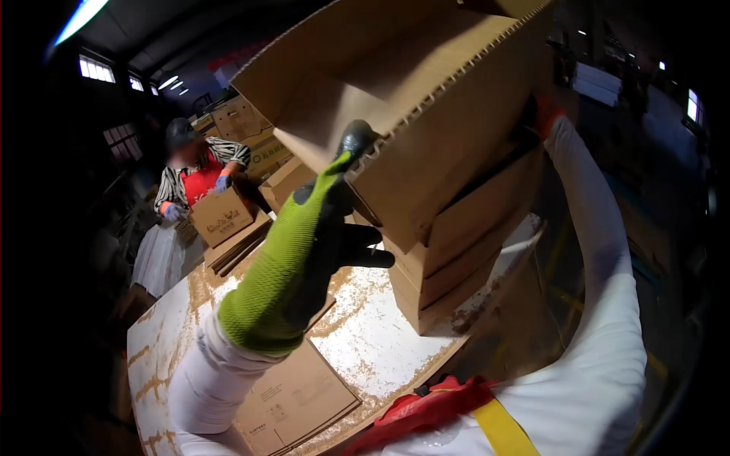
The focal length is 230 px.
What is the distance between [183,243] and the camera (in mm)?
3127

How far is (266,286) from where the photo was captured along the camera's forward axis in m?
0.108

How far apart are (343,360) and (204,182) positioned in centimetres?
118.3

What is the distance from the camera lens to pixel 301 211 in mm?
116

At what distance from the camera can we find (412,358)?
0.625 meters

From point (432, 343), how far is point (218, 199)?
1104 mm

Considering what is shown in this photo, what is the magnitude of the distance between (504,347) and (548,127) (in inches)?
65.11

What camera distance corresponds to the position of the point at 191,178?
1.048m

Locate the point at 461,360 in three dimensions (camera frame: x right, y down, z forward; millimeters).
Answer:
(621, 909, 1235)

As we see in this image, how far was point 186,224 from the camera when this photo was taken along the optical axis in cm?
295.6

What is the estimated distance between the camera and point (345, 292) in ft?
2.832

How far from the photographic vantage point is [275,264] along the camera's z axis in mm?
109

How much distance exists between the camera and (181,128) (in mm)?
861

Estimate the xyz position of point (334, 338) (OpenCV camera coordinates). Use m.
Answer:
(-0.110, 0.409, 0.735)

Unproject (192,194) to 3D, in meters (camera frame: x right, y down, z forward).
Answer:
(-1.008, -0.154, 1.071)
